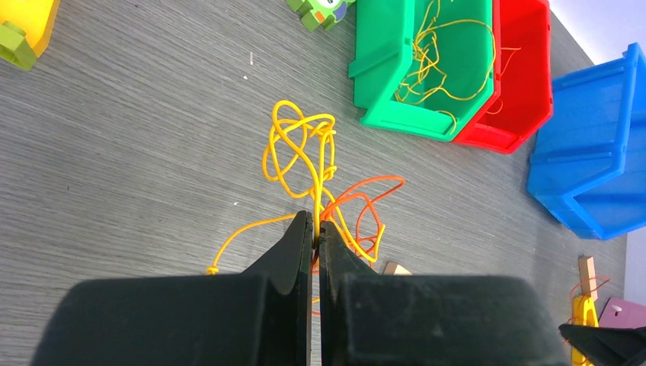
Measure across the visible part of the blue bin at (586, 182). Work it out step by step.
Physical size ≈ 25.3 cm
Edges: (586, 69), (586, 238)
Apparent size = 238 − 69 = 169 px
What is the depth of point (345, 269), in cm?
8.5
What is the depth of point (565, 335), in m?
0.439
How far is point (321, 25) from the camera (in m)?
0.308
